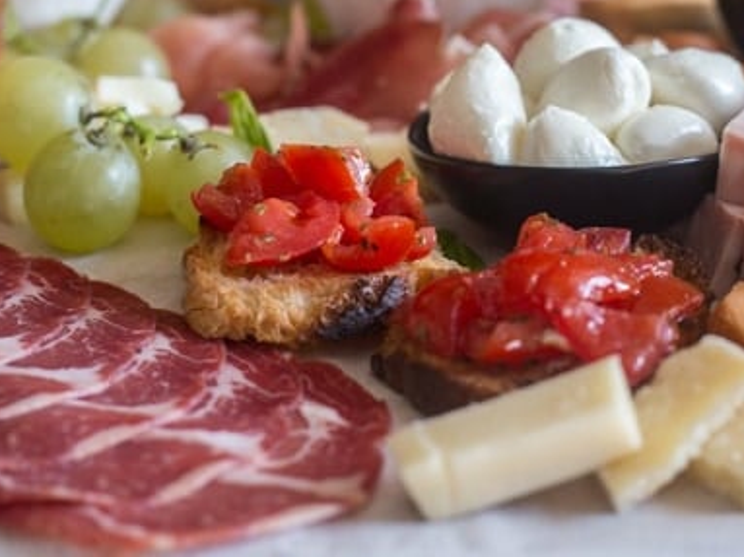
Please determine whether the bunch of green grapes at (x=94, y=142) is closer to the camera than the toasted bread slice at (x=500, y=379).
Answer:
No.
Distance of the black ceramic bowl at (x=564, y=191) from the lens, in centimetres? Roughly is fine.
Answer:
Its depth is about 65 centimetres.
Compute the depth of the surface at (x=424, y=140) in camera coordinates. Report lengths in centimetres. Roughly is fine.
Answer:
About 69 centimetres.
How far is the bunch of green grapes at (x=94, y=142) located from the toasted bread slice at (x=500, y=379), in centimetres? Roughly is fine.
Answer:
That's roughly 17 centimetres.
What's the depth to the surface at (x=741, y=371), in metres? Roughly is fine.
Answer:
Roughly 0.57 metres.
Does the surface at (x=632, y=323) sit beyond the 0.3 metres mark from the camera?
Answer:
Yes.
